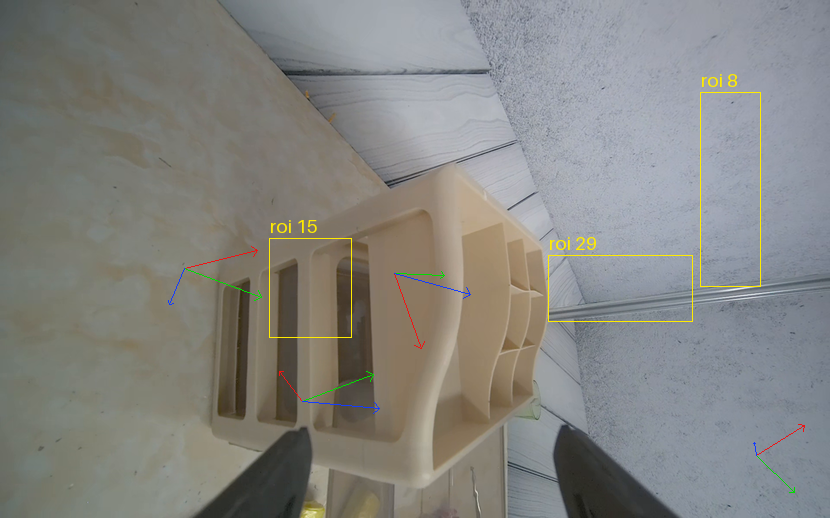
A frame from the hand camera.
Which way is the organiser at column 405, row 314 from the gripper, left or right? left
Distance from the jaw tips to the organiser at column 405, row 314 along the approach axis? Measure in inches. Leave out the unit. 3.0
